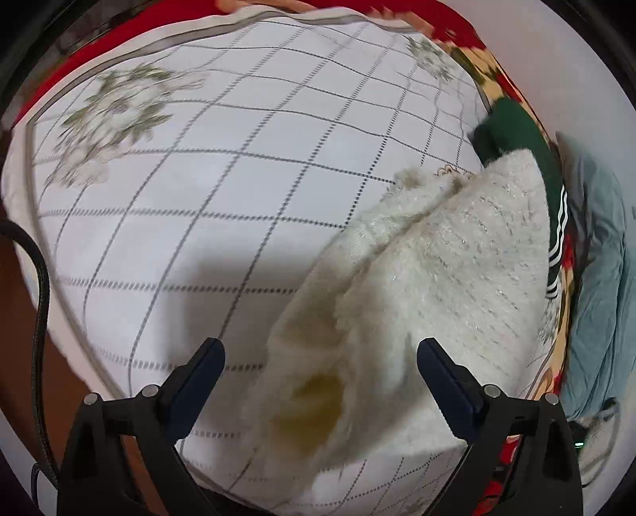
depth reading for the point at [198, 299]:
151 mm
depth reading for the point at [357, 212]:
196 mm
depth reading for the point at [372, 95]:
224 mm
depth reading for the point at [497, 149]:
262 mm
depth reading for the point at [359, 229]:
184 mm
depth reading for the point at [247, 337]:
162 mm
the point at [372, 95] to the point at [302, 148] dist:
132 mm
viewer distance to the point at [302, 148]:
185 mm
